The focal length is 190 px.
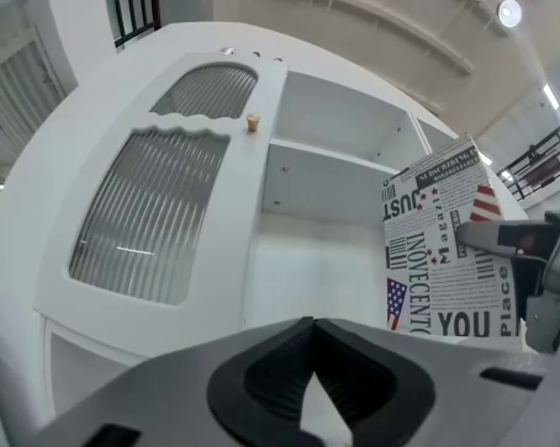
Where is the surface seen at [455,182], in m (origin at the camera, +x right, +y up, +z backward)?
(0.217, 0.055, -0.169)

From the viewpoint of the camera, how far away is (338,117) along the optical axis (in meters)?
0.535

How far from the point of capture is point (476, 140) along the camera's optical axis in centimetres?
315.9

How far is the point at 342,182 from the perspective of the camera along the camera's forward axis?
365 millimetres

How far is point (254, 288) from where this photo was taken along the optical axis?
0.429 m

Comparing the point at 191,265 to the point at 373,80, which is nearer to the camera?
the point at 191,265

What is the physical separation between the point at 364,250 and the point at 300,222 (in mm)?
207

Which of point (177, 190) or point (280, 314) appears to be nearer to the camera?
point (177, 190)

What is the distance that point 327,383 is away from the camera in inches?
3.36

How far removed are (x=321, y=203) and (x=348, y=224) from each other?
0.470 ft

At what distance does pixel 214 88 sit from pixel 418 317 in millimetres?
530

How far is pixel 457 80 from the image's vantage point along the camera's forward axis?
2.606 m

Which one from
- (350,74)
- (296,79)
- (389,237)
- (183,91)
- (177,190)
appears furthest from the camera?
(350,74)

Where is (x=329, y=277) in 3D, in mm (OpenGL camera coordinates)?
(127, -142, -458)

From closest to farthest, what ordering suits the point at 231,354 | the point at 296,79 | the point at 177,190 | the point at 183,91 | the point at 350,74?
the point at 231,354, the point at 177,190, the point at 183,91, the point at 296,79, the point at 350,74

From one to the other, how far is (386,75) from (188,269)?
5372 mm

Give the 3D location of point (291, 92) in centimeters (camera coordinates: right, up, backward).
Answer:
(2.2, 38.5, -48.9)

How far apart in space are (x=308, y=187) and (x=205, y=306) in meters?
0.302

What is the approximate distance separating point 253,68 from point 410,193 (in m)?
0.452

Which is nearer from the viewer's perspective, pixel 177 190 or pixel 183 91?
pixel 177 190

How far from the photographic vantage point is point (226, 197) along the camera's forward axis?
0.233 metres

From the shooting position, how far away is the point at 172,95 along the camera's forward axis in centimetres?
31.7

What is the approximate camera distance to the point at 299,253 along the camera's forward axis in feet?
1.566
